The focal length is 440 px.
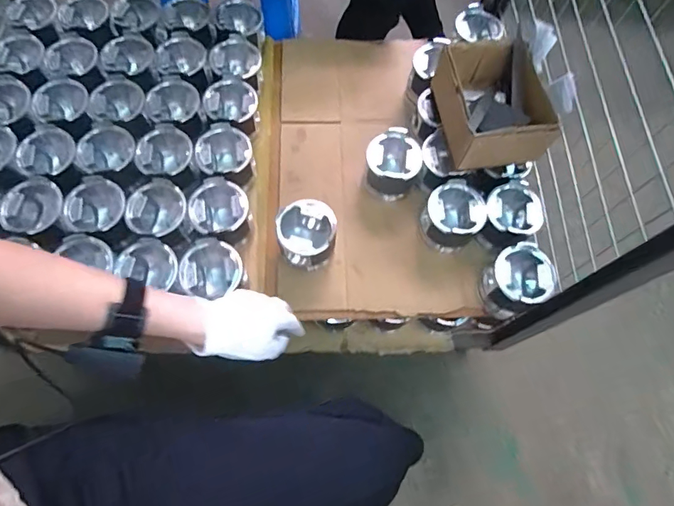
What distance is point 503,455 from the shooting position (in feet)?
3.276

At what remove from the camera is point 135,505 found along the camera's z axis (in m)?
0.414

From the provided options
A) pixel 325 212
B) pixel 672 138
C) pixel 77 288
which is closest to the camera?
pixel 77 288

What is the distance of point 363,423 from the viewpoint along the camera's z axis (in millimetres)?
529

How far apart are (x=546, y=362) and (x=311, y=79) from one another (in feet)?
2.768

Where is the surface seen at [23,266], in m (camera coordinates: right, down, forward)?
(-0.264, 0.011, 0.374)

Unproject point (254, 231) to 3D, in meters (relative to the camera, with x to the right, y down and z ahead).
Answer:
(-0.151, -0.040, 0.808)

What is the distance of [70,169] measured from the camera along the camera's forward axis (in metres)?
0.754

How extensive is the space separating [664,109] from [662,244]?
1.164 m

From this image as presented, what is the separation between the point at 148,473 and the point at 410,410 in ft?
2.466

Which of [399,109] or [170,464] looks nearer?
[170,464]

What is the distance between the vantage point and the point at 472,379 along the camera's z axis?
1.065 m

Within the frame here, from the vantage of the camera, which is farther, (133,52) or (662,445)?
(662,445)

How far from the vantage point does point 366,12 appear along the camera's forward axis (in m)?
1.035

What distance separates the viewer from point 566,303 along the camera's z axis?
0.638 meters

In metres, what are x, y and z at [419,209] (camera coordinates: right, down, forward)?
(0.158, -0.084, 0.852)

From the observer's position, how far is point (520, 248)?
2.368ft

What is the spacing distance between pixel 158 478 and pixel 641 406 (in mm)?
1075

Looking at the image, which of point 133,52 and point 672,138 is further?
point 672,138

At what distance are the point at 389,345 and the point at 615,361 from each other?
0.593 m

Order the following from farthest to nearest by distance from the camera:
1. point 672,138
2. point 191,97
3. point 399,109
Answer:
point 672,138, point 399,109, point 191,97

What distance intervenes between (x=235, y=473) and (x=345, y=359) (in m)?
0.655

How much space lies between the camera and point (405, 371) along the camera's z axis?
1.094m
